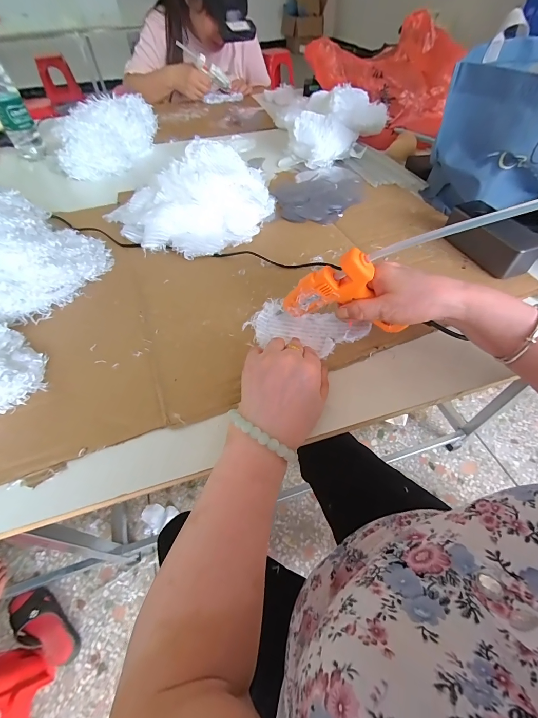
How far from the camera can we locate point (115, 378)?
35.6 cm

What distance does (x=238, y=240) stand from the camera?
1.668ft

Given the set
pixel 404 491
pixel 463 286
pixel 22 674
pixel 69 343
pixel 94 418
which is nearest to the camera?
pixel 463 286

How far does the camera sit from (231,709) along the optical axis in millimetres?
163

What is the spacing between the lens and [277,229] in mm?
537

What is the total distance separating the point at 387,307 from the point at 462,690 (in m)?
0.266

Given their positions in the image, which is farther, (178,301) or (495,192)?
(495,192)

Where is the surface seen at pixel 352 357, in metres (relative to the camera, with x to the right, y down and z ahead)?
(0.100, -0.002, 0.371)

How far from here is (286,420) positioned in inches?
10.51

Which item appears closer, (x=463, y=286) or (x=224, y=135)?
(x=463, y=286)

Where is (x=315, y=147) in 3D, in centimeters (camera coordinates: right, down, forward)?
(10.0, -45.6, 66.6)

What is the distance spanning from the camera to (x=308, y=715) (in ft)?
0.467

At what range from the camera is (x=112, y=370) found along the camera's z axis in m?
0.363

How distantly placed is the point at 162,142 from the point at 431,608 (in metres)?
1.061

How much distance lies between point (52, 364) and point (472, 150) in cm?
67.2

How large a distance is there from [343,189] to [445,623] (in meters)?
0.654

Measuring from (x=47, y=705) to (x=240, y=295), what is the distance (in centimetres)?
114.8

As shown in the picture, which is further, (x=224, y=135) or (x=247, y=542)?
(x=224, y=135)

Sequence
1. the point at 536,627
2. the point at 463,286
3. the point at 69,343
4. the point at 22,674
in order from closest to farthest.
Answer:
the point at 536,627 → the point at 463,286 → the point at 69,343 → the point at 22,674

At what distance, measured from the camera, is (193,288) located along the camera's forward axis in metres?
0.447

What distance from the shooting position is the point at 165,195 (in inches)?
19.95

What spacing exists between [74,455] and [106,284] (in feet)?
0.863

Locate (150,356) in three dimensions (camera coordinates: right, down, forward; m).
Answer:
(-0.144, -0.003, 0.373)
